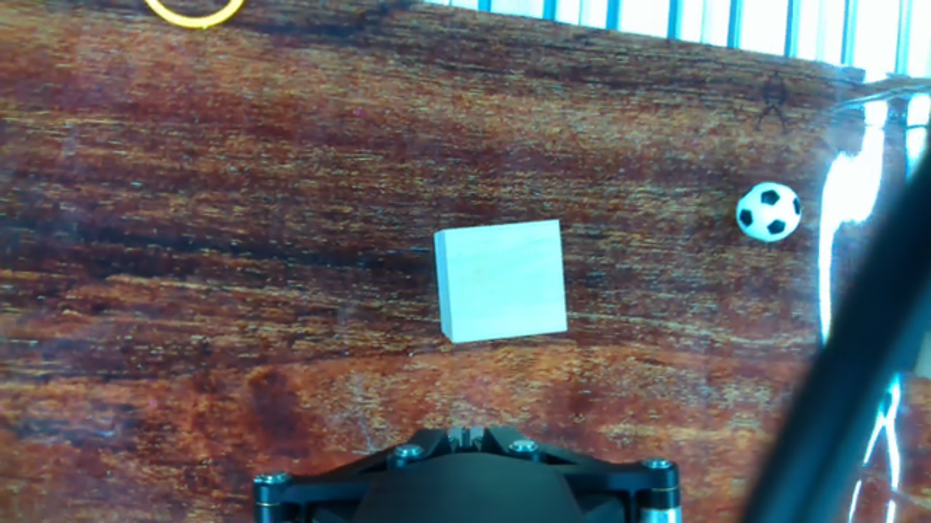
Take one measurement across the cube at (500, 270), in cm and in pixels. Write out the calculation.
Physical size ≈ 5.8 cm
Edges: (496, 226), (506, 337)
Size in the image = √((506 - 496)² + (337 - 226)²) = 111 px
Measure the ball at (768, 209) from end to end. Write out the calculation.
Physical size ≈ 3.6 cm
Edges: (768, 182), (768, 241)
Size in the image = 241 - 182 = 59 px
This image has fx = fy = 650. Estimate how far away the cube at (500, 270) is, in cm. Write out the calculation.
Distance = focal length × physical size / size in the image = 650 × 5.8 / 111 = 34.0 cm
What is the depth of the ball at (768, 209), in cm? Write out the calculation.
Distance = focal length × physical size / size in the image = 650 × 3.6 / 59 = 39.7 cm
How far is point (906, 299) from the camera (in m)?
0.439
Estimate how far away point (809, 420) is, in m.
0.431
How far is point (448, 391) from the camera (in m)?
0.397
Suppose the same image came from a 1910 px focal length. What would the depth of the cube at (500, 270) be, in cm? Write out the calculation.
Distance = focal length × physical size / size in the image = 1910 × 5.8 / 111 = 99.8 cm
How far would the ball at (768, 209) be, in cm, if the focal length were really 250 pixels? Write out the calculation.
Distance = focal length × physical size / size in the image = 250 × 3.6 / 59 = 15.3 cm
